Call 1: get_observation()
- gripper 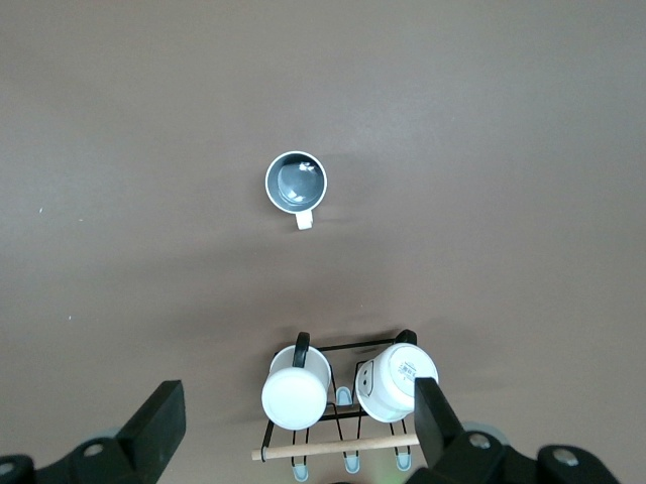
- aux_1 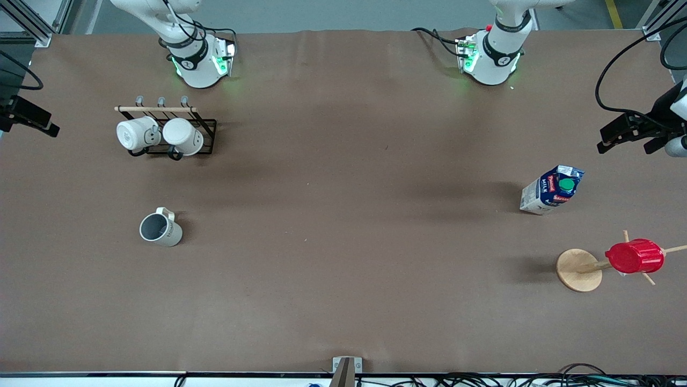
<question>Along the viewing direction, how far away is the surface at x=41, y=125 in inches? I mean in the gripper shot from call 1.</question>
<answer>Around 23.8 inches.</answer>
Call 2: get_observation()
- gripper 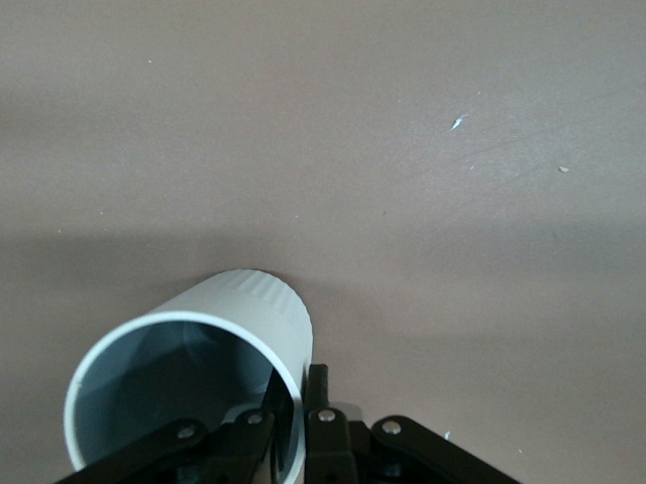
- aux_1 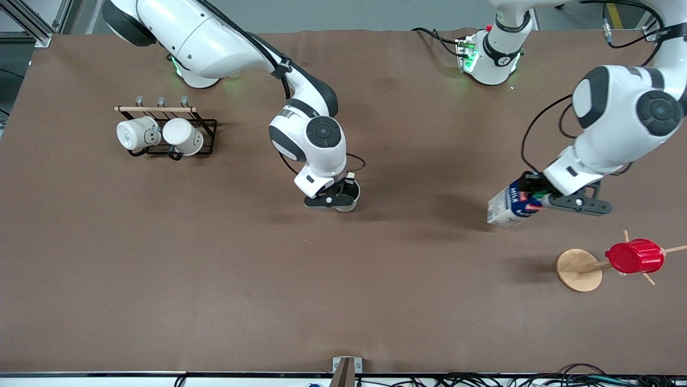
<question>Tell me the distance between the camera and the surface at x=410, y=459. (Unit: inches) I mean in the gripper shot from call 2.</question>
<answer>Around 3.8 inches.</answer>
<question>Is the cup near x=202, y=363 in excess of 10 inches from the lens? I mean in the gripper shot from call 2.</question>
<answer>no</answer>
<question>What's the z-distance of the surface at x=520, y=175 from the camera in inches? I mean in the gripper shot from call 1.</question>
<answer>Maybe 23.6 inches.</answer>
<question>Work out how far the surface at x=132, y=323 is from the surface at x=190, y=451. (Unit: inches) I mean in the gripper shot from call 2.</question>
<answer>Straight line: 2.0 inches.</answer>
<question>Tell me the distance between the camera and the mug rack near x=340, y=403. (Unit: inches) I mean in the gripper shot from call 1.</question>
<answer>Looks like 21.5 inches.</answer>
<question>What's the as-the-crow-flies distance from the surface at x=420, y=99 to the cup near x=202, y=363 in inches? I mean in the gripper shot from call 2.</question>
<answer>My estimate is 7.3 inches.</answer>
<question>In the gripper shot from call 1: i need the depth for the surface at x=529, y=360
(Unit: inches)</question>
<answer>About 25.7 inches.</answer>
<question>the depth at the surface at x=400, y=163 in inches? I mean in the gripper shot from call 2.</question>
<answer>8.3 inches or so.</answer>
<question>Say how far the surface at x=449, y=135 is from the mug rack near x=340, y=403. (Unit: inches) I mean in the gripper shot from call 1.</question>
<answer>Best guess: 16.8 inches.</answer>
